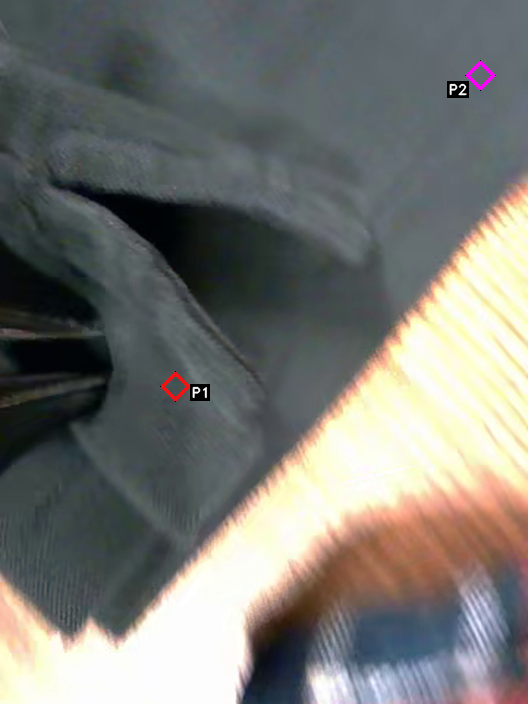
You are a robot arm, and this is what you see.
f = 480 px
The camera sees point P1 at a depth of 10.2 centimeters.
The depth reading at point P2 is 10.5 centimeters.
